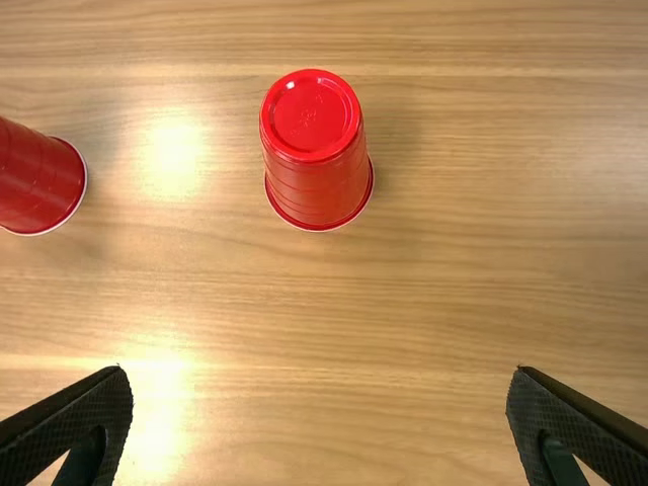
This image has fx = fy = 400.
Between the point at (575, 229) and the point at (73, 72), the one that lies farther from the camera is the point at (73, 72).
Between the point at (119, 451) and the point at (403, 415), the one that lies farther from the camera is the point at (403, 415).
The camera is separated from the point at (482, 413) by 30.4 cm.
The distance between the camera and the point at (171, 322) comes out to 32.9 cm.
From the lens, the point at (381, 337) is about 31.8 cm away.
